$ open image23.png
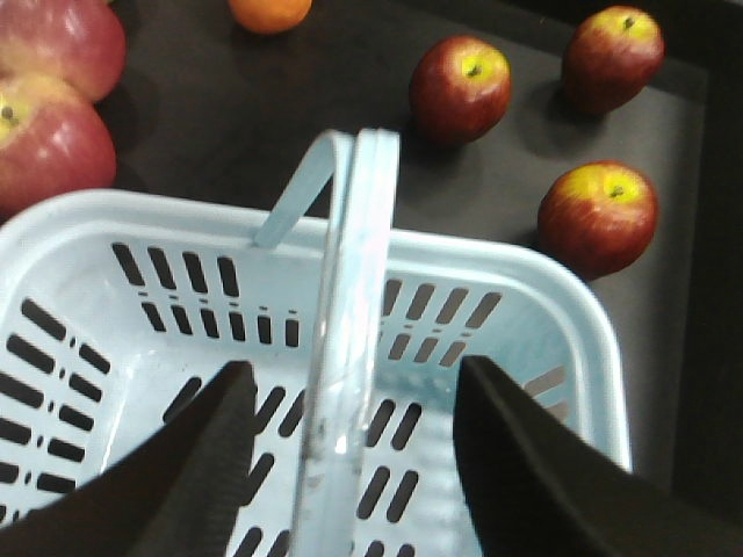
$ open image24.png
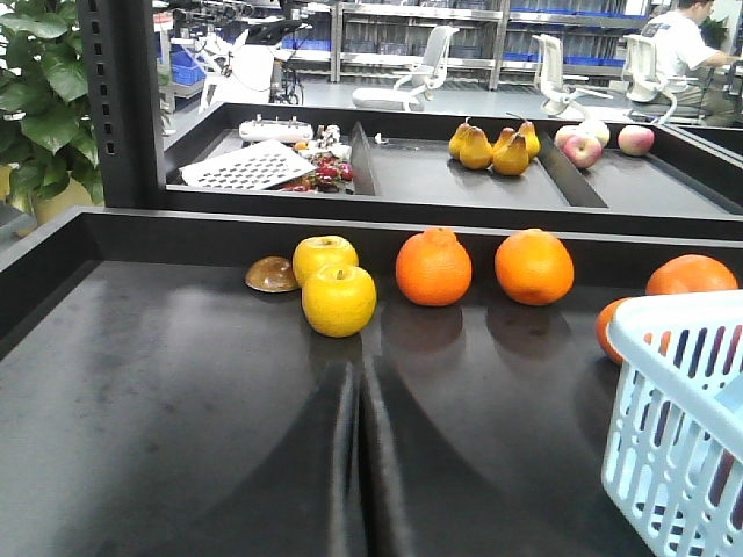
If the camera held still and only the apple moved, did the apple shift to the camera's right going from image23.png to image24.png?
yes
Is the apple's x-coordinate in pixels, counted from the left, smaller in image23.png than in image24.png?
yes
